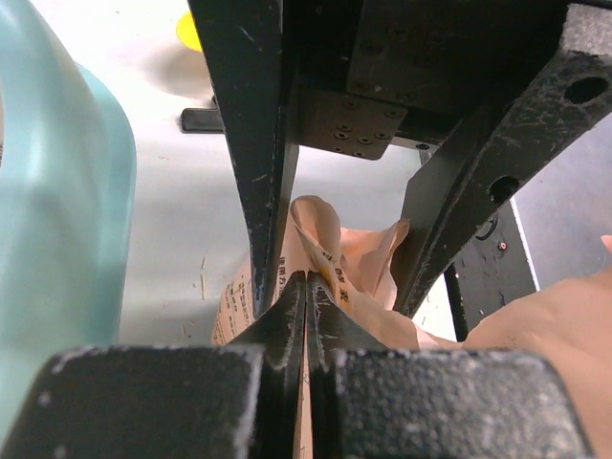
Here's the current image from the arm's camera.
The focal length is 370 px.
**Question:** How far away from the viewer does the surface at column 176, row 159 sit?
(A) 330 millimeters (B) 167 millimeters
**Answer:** (A)

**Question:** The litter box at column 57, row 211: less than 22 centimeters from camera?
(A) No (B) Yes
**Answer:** (B)

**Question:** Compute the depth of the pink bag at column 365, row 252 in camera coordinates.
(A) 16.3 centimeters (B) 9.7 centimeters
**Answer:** (A)

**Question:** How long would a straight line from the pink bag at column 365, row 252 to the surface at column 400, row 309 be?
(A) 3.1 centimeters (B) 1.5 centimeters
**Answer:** (A)

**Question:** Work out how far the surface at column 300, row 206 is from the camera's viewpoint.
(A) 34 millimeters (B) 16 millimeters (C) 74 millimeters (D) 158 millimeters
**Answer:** (D)

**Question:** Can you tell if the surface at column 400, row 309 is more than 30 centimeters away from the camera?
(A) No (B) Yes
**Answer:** (A)

